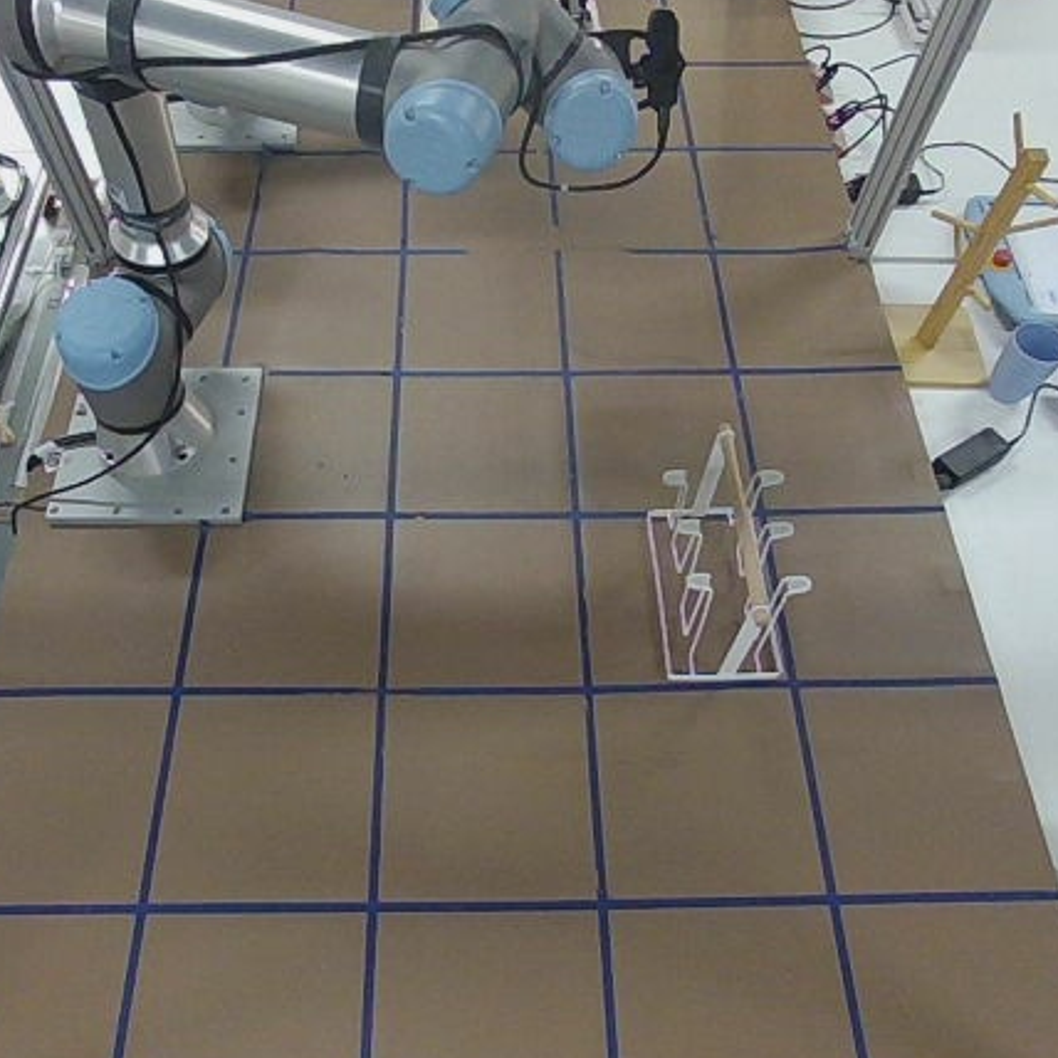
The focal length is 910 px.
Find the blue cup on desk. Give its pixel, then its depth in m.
(1034, 349), 1.307 m
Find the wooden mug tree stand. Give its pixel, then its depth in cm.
(940, 342), 139.9 cm
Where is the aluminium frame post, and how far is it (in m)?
(955, 28), 1.101 m
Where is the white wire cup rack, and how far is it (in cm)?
(720, 596), 110.7 cm
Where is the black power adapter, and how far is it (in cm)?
(975, 453), 129.0 cm
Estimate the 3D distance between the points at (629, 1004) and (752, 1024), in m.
0.121
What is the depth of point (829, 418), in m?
1.252
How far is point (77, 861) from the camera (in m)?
0.967
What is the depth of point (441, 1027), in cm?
88.9
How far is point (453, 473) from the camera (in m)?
1.212
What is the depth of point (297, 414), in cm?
126.0
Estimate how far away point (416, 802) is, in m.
0.999
